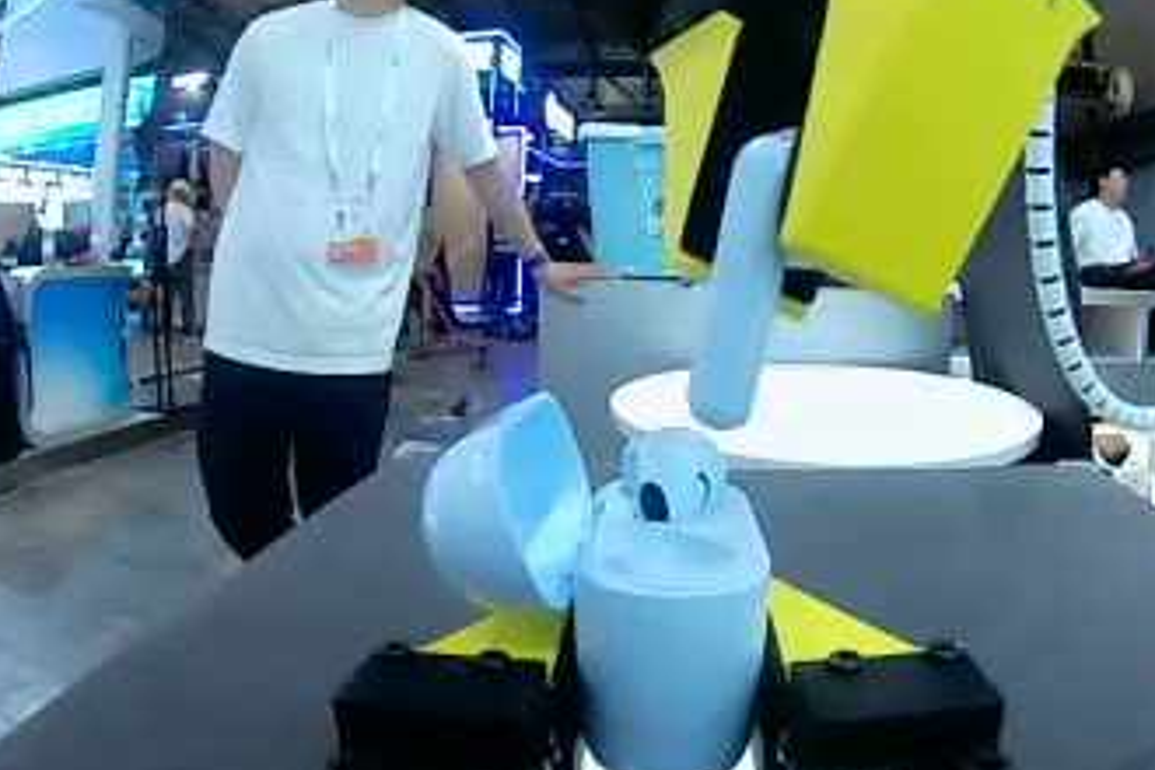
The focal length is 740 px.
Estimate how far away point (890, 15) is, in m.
0.062
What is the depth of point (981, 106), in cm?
6.5
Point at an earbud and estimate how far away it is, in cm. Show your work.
Pixel: (736, 306)
Edges: (717, 430), (776, 135)
Span in pixels = sqrt((776 - 717)^2 + (430 - 135)^2) = 301 px
Real span: about 3.1 cm
Distance = focal length * real span / span in pixels = 740 * 3.1 / 301 = 7.6 cm
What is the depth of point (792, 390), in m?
1.152
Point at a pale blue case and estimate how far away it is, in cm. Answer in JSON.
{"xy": [680, 680], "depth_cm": 8.3}
